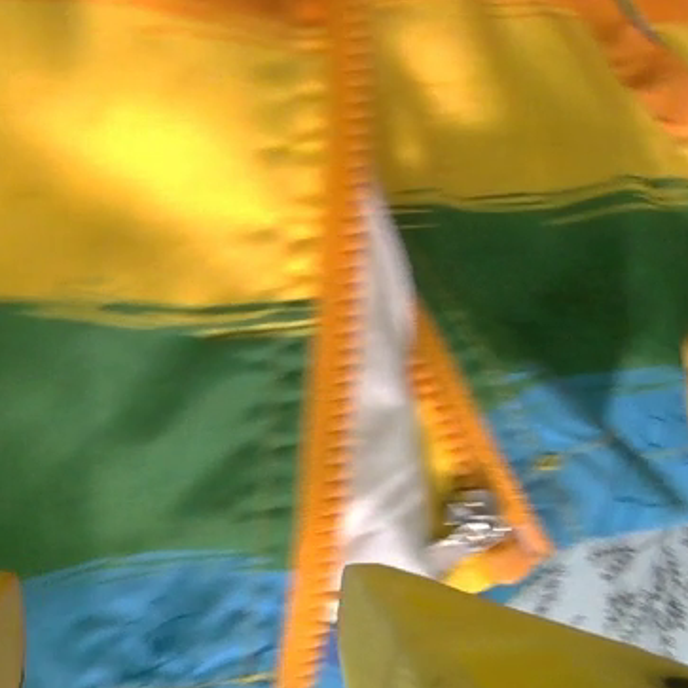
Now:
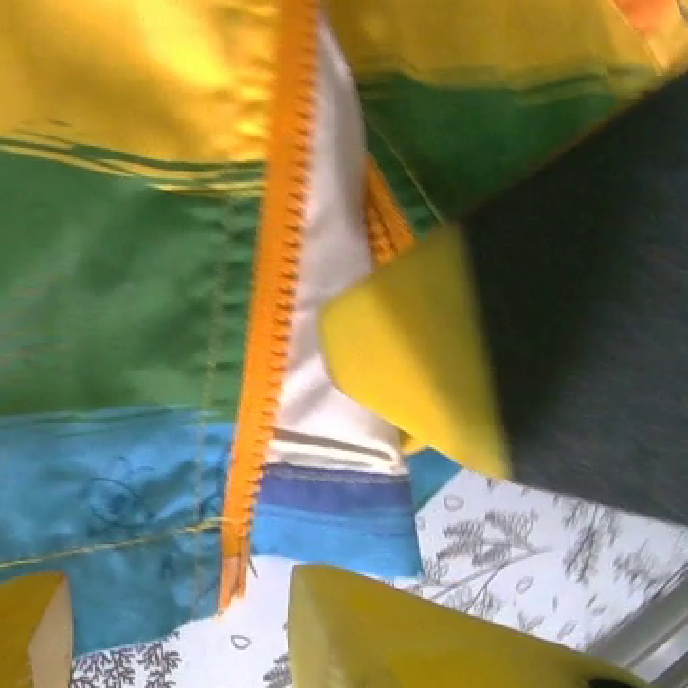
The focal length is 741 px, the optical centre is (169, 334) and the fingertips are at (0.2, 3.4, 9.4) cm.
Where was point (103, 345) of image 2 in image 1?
[140, 496]
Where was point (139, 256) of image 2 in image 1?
[180, 405]
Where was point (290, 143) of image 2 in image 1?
[342, 278]
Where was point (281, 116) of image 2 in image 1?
[331, 251]
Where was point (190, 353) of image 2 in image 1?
[238, 499]
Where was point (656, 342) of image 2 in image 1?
out of view
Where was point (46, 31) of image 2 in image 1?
[80, 188]
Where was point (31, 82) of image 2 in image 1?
[64, 241]
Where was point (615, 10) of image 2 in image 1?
[650, 122]
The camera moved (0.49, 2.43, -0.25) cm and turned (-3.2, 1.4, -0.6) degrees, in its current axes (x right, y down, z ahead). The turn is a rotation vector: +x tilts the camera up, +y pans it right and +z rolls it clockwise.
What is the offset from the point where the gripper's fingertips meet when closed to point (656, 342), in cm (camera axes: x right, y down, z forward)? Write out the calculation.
Match in image 1: out of view, so can't triangulate
Depth by eye ≈ 8.4 cm
Right of the camera = (x - centre x) · depth / focal length = (656 - 169) · 8.4 / 741 = 5.5 cm
Down from the camera = (y - centre y) · depth / focal length = (342 - 334) · 8.4 / 741 = 0.1 cm
Offset = (right, down, depth) - fingertips = (5.5, 0.1, 8.4) - (0.2, 3.4, 9.4) = (5.3, -3.3, -1.0) cm
Would closing now pinch that exact spot? no
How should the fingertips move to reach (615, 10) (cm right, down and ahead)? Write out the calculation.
Match in image 1: (650, 122)
Lens distortion: small
Corrected for the turn = (650, 122) rotated by (3.2, -1.4, 0.6) degrees = (635, 85)
Shift in y = 85 - 10 = 75 px
Pixels from centre = 85 - 334 = -249 px
Depth = (focal length · move down - pixels from centre · move ahead) / shift = (741 · 2.43 - (-249) · (-0.25)) / 75 = (1800.63 - 62.25) / 75 = 1738.38 / 75 = 23.2 cm
Right of the camera ≈ 14.2 cm
Down from the camera ≈ -10.3 cm
Offset = (right, down, depth) - fingertips = (14.2, -10.3, 23.2) - (0.2, 3.4, 9.4) = (14.0, -13.7, 13.8) cm
Would closing now pinch that exact spot? no
